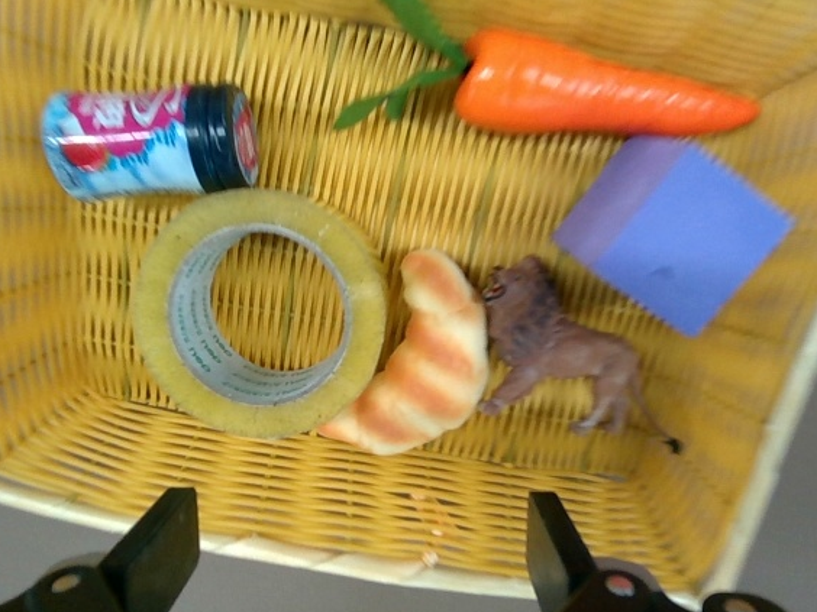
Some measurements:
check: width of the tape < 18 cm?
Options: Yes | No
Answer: Yes
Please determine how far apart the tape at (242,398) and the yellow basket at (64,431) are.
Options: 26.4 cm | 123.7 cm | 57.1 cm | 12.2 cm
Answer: 12.2 cm
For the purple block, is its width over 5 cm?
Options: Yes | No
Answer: Yes
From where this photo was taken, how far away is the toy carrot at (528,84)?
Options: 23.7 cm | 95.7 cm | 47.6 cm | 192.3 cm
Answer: 23.7 cm
